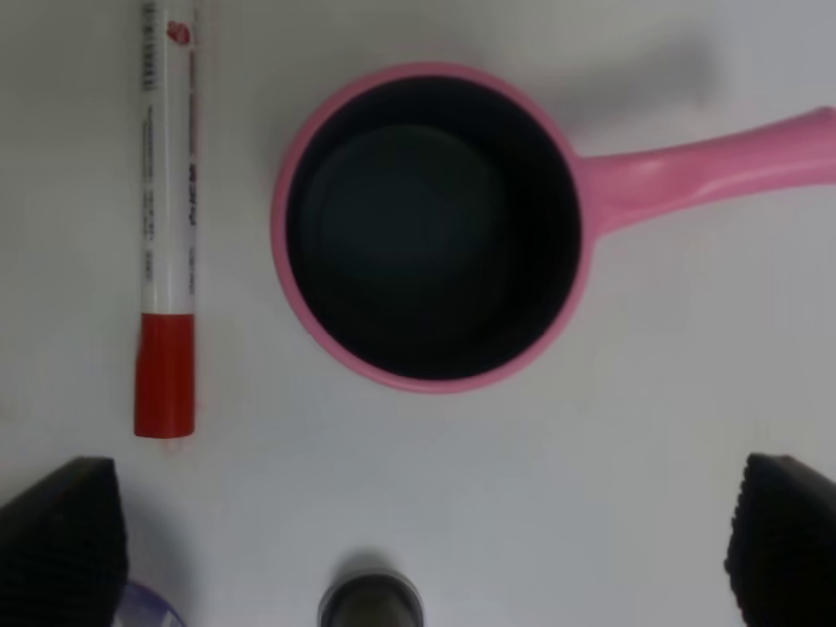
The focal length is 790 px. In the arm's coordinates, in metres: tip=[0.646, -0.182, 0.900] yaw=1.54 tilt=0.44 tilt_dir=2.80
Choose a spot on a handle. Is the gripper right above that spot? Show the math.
Handle: pixel (706, 162)
Where the gripper would land: (351, 416)
Offset right in the picture ~ 0.088 m
Offset up in the picture ~ 0.072 m
Picture right, in the arm's axes = (cos(yaw), sin(yaw)) = (cos(1.54), sin(1.54)) = (0.031, 1.000)
Picture up, in the arm's axes = (-sin(yaw), cos(yaw)) = (-1.000, 0.031)
Move = offset right * picture right + offset up * picture up = 0.088 * (0.031, 1.000) + 0.072 * (-1.000, 0.031) = (-0.069, 0.090) m
Goal = tip + move = (0.646, -0.182) + (-0.069, 0.090) = (0.577, -0.092) m
Distance to move = sqrt((-0.069)**2 + 0.090**2) = 0.113 m
Lined up (within 0.02 m)? 0.113 >= 0.02, so no
